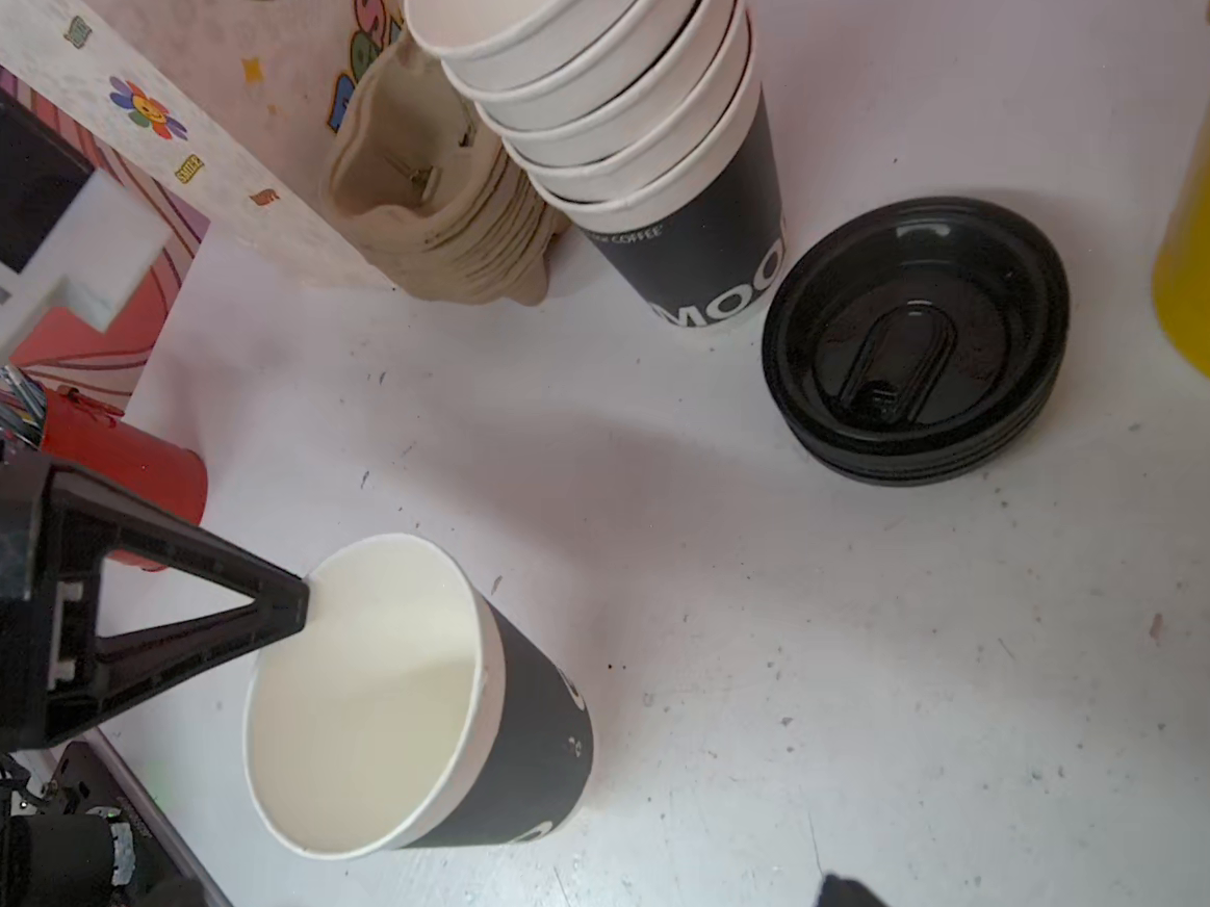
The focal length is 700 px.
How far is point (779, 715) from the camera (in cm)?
27.1
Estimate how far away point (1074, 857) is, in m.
0.215
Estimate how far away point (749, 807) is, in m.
0.267
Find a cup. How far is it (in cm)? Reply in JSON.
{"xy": [364, 750], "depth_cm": 24.4}
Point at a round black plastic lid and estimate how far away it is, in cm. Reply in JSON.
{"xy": [919, 312], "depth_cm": 25.6}
